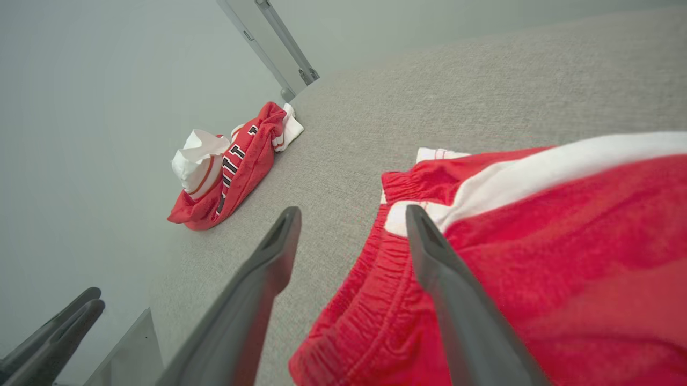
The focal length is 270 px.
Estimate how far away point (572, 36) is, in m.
0.21
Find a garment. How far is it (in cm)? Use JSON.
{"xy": [232, 166], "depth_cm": 31.6}
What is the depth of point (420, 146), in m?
0.21
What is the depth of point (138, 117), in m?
0.75
